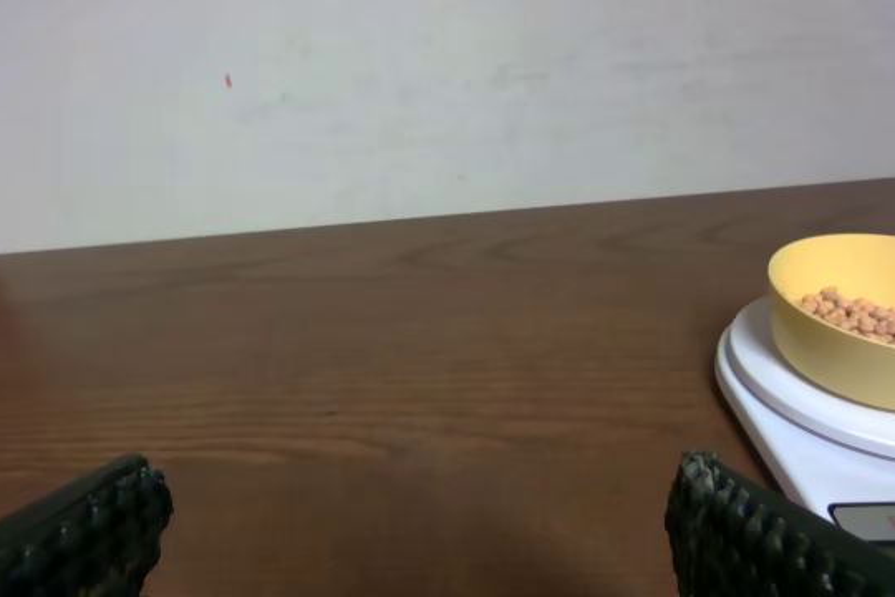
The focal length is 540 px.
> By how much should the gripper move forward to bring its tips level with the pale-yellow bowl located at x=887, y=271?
21.8 cm
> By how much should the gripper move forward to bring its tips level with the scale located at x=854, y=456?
12.6 cm
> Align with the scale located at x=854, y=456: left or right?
Right
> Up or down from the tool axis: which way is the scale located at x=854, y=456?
Down
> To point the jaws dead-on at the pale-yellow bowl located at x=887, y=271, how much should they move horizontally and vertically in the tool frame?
Right: 27.4 cm, then down: 5.1 cm
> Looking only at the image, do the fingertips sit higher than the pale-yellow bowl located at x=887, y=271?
No
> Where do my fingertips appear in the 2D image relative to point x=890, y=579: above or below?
Above
